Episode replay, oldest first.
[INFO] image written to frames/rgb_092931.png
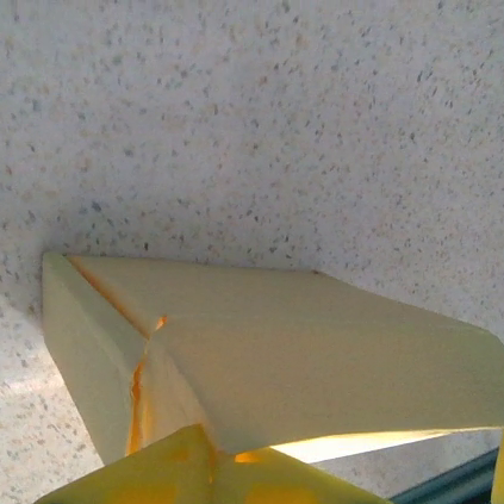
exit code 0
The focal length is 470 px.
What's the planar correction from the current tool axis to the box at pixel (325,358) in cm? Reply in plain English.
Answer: Correction is 2.9 centimetres to the right and 0.3 centimetres up.
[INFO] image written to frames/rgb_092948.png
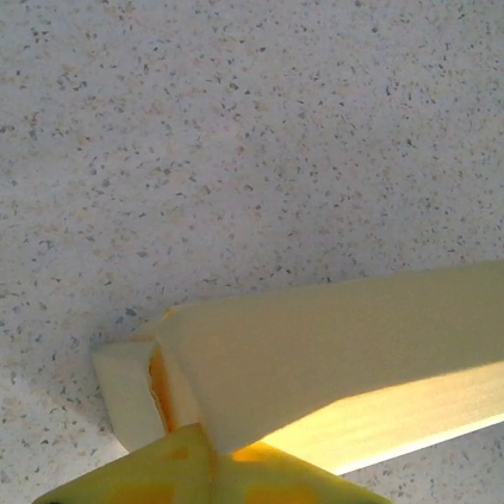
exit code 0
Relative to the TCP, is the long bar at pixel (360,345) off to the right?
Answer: yes
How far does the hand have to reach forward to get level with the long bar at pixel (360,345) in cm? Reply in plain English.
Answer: Something like 1.8 centimetres.
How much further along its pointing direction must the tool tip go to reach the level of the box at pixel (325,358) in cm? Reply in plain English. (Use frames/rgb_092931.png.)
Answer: About 3.0 centimetres, forward only.
